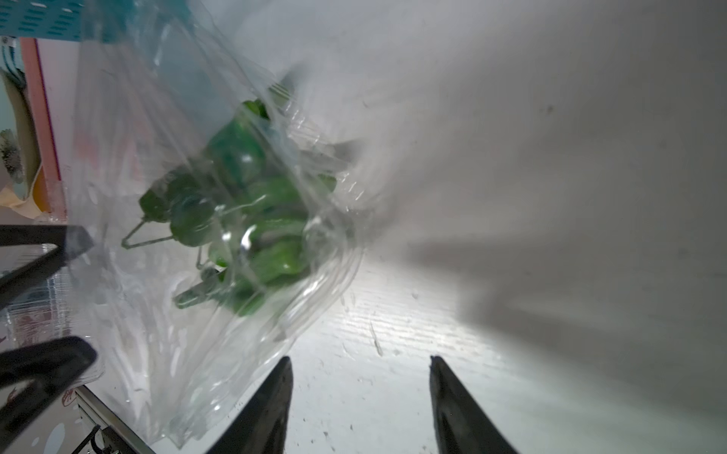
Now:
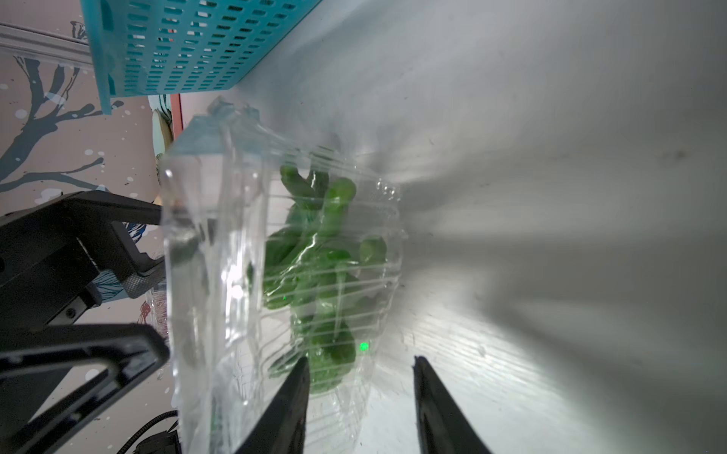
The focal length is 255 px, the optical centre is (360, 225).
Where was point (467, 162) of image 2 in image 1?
[398, 122]
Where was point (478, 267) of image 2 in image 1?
[410, 219]
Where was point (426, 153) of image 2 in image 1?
[361, 115]
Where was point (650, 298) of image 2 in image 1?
[533, 222]
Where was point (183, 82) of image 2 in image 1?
[48, 21]
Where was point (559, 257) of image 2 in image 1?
[472, 200]
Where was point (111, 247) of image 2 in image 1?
moved
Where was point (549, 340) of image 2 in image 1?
[467, 272]
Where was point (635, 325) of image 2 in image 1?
[524, 245]
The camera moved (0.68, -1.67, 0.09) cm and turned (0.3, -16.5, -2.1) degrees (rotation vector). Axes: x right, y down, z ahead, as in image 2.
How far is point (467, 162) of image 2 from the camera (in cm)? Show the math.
Same point in image 1: (398, 122)
Lens distortion: small, but non-square pixels can throw off triangulation
Estimated depth ≈ 10.0 cm
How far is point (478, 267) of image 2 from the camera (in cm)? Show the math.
Same point in image 1: (410, 219)
Lens distortion: small
Corrected for the turn = (410, 219) rotated by (-0.3, 16.5, 2.1) degrees = (493, 223)
Shift in y = 223 - 267 = -44 px
Pixels from centre = 223 - 225 = -2 px
Depth = (focal length × move down - pixels from centre × move ahead) / shift = (255 × (-1.67) - (-2) × 0.09) / (-44) = (-425.85 - (-0.18)) / (-44) = -425.67 / (-44) = 9.7 cm
